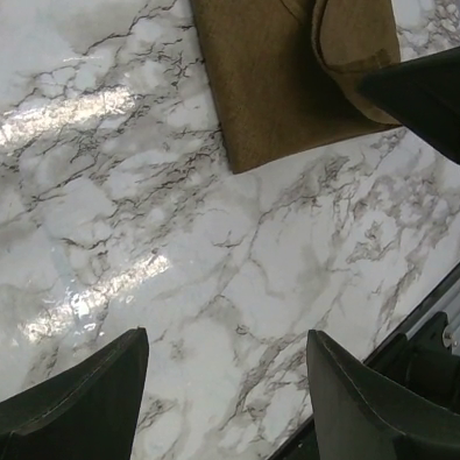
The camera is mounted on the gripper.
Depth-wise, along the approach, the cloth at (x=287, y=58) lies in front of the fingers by 284 mm.
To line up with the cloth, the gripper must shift right.
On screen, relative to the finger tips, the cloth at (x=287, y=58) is higher.
